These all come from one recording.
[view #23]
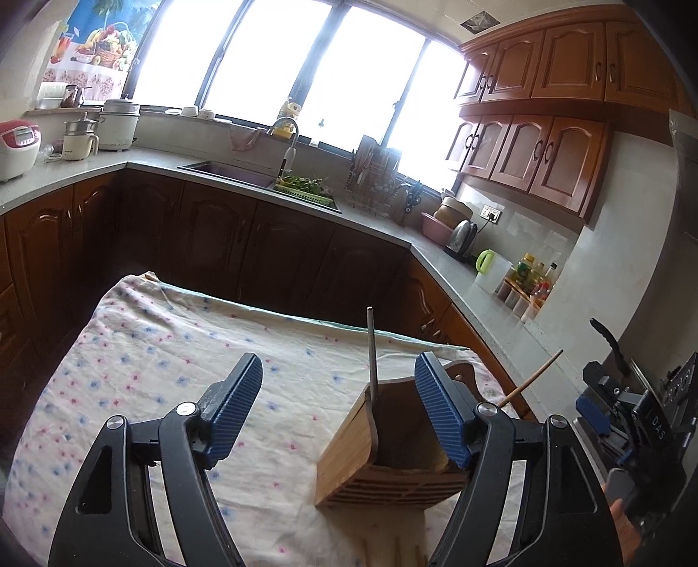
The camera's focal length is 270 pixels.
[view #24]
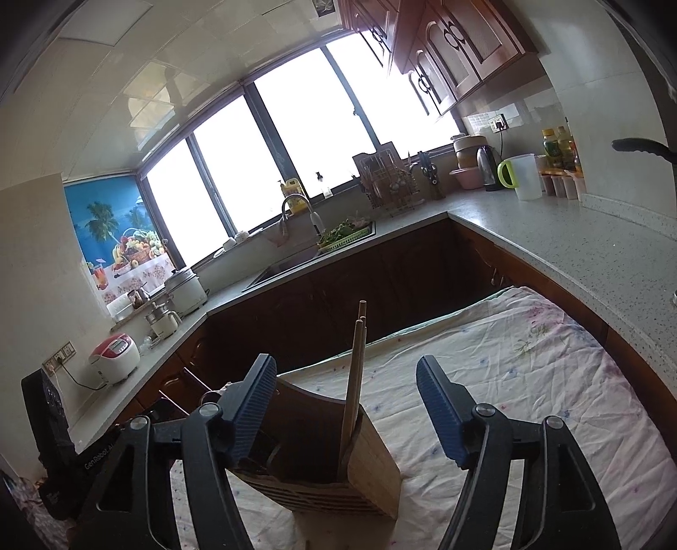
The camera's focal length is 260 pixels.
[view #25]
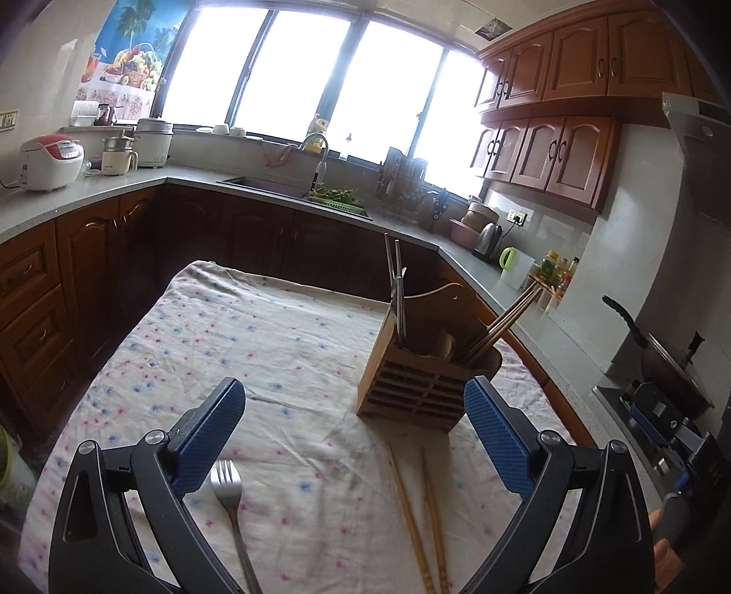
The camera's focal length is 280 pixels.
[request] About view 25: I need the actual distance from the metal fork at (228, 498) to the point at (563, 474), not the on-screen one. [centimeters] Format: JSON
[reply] {"estimate_cm": 25.0}
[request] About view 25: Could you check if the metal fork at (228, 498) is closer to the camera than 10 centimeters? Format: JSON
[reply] {"estimate": false}
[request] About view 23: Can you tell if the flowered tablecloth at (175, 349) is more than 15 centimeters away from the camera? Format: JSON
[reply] {"estimate": true}
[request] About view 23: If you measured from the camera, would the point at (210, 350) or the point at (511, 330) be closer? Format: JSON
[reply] {"estimate": "point at (210, 350)"}
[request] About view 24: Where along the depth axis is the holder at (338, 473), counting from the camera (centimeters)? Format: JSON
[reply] {"estimate_cm": 16.1}
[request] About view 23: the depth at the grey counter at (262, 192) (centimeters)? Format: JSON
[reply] {"estimate_cm": 104.8}
